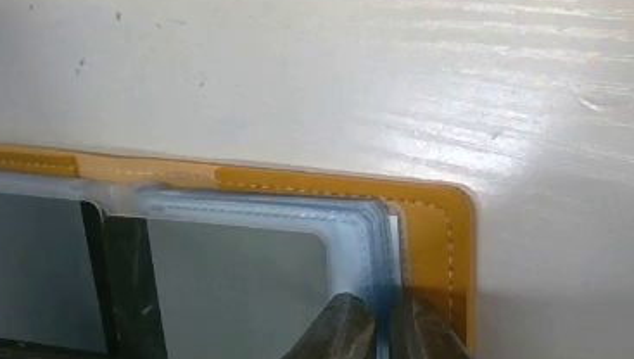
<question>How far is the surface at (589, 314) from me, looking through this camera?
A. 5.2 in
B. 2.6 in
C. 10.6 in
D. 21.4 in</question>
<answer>A</answer>
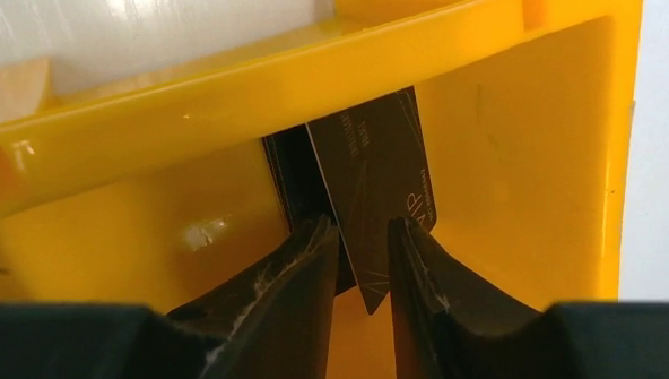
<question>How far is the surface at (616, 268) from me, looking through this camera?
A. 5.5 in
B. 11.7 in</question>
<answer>A</answer>
